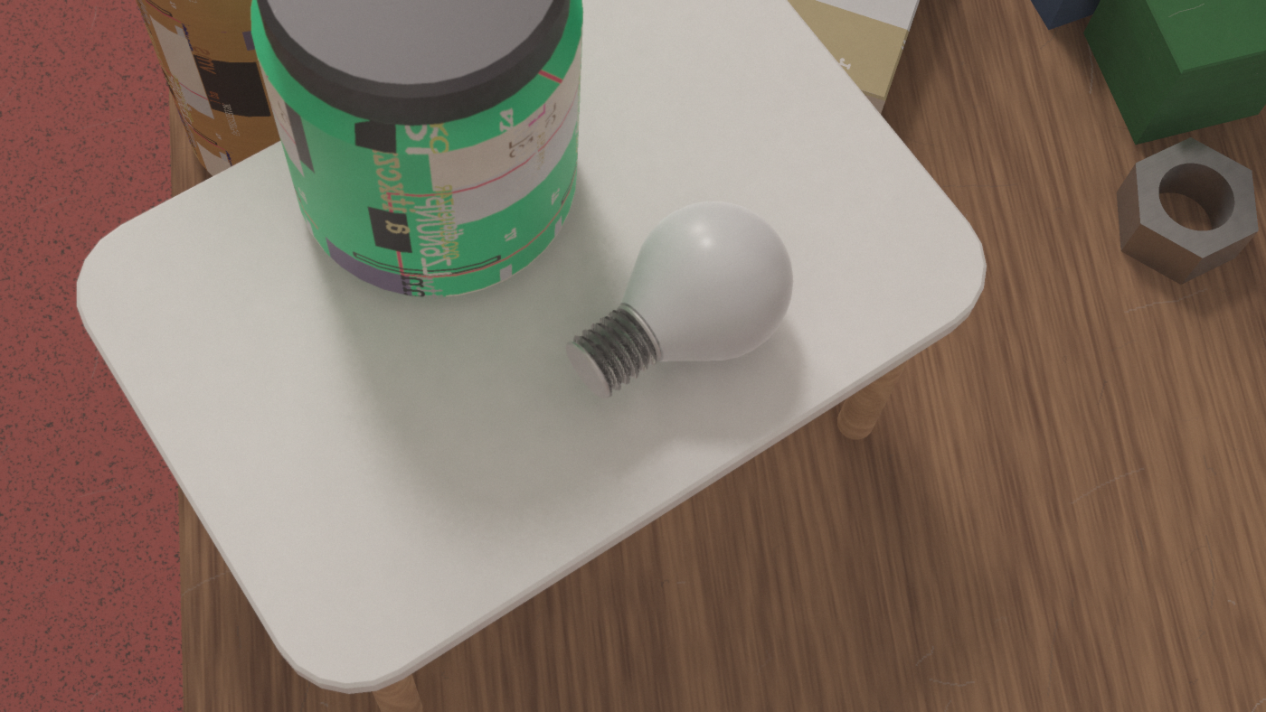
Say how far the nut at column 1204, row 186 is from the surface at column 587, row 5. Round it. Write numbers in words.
twenty-three centimetres
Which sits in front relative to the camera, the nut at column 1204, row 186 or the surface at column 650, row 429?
the surface at column 650, row 429
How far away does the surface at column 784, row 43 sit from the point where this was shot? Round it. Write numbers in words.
forty-seven centimetres
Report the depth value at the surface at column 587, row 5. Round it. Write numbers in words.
forty-seven centimetres
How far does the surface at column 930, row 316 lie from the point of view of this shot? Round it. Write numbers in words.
forty-four centimetres
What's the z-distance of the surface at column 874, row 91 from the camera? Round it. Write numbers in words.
fifty-five centimetres
